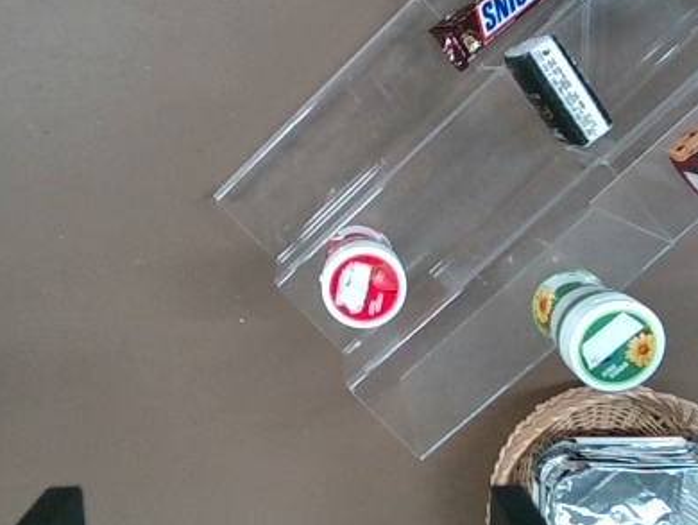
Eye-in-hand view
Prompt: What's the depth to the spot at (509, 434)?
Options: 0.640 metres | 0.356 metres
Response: 0.640 metres

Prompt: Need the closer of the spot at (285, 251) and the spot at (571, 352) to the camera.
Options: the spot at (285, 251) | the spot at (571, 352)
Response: the spot at (571, 352)

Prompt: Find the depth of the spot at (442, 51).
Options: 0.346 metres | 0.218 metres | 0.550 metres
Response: 0.550 metres

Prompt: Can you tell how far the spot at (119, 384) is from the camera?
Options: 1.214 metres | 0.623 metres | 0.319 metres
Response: 0.623 metres

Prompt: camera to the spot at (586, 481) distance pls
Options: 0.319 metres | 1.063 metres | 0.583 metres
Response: 0.583 metres

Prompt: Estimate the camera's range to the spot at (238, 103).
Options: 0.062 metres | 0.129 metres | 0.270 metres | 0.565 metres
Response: 0.565 metres

